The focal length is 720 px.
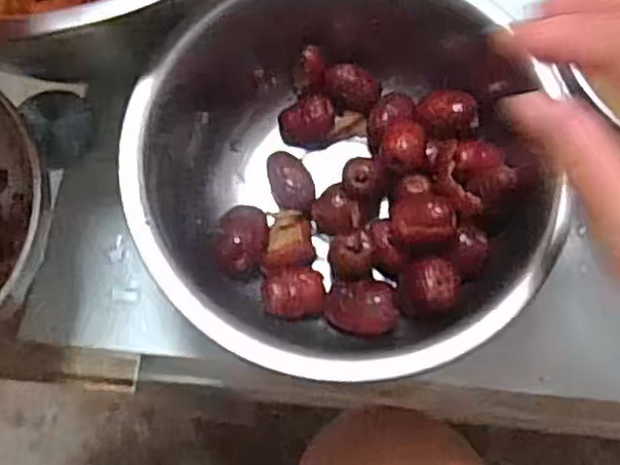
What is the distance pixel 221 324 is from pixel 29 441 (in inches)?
26.72

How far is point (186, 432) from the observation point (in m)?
0.859

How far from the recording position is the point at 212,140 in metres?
0.354

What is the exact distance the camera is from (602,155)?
0.203m

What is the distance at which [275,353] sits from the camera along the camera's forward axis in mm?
279

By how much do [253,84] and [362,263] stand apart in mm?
113

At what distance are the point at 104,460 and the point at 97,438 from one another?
2.5 centimetres

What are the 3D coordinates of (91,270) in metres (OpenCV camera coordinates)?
(-0.109, 0.017, 0.377)

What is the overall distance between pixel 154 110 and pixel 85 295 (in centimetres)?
11.3

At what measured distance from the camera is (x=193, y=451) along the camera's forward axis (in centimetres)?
85.3

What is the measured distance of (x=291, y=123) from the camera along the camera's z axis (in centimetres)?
36.5

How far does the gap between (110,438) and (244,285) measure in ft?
1.952

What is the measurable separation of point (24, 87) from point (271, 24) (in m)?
0.130

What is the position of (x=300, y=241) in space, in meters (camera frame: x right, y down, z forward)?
(-0.004, 0.003, 0.345)

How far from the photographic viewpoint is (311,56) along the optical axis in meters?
0.351

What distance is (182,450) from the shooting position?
0.854 metres

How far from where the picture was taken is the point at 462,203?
0.326 meters

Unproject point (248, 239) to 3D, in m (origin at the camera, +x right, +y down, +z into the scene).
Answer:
(-0.027, 0.002, 0.340)
